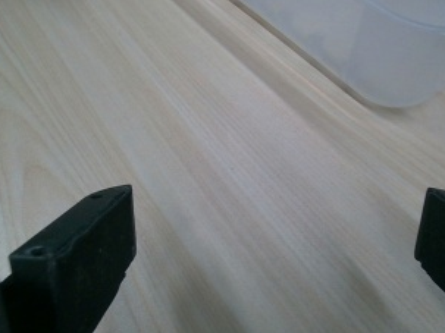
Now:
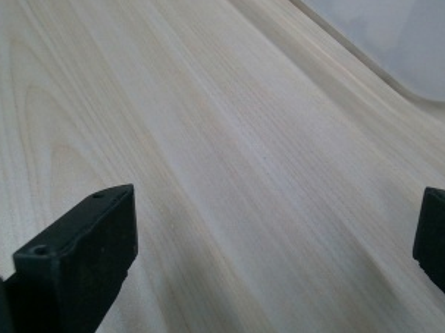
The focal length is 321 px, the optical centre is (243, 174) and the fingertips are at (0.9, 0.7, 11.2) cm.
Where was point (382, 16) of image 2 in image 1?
[335, 31]
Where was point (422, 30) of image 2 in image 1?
[370, 43]
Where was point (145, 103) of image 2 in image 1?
[116, 122]
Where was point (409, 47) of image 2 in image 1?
[361, 59]
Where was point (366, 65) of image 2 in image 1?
[326, 76]
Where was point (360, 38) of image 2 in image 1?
[319, 52]
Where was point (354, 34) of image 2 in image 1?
[313, 48]
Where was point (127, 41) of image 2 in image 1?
[97, 63]
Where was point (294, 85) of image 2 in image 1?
[259, 98]
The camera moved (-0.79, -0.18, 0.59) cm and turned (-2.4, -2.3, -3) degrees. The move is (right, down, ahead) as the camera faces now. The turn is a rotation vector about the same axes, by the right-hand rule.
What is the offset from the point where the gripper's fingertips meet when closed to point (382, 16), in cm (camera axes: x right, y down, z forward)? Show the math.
Match in image 1: (335, 31)
Lens distortion: small
With the camera's turn undone = (335, 31) rotated by (2.4, 2.3, 3) degrees = (359, 18)
Disparity in x = 359 − 382 = -23 px
Pixels from centre = 359 − 243 = 116 px
Depth = (focal length × move right − pixels from centre × move ahead) ÷ disparity = (321 × (-0.79) − 116 × 0.59) ÷ (-23) = (-253.59 − 68.44) ÷ (-23) = -322.03 ÷ (-23) = 14.0 cm
Right of the camera = (x − centre x) × depth ÷ focal length = (382 − 243) × 14.0 ÷ 321 = 6.1 cm
Down from the camera = (y − centre y) × depth ÷ focal length = (16 − 174) × 14.0 ÷ 321 = -6.9 cm
Offset = (right, down, depth) − fingertips = (6.1, -6.9, 14.0) − (0.9, 0.7, 11.2) = (5.2, -7.6, 2.8) cm
Between the fingers? no
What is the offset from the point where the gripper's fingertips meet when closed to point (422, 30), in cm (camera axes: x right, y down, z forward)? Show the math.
Match in image 1: (370, 43)
Lens distortion: small
With the camera's turn undone = (370, 43) rotated by (2.4, 2.3, 3) degrees = (395, 32)
Disparity in x = 395 − 422 = -27 px
Pixels from centre = 395 − 243 = 152 px
Depth = (focal length × move right − pixels from centre × move ahead) ÷ disparity = (321 × (-0.79) − 152 × 0.59) ÷ (-27) = (-253.59 − 89.68) ÷ (-27) = -343.27 ÷ (-27) = 12.7 cm
Right of the camera ≈ 7.2 cm
Down from the camera ≈ -5.8 cm
Offset = (right, down, depth) − fingertips = (7.2, -5.8, 12.7) − (0.9, 0.7, 11.2) = (6.3, -6.5, 1.5) cm
Between the fingers? no
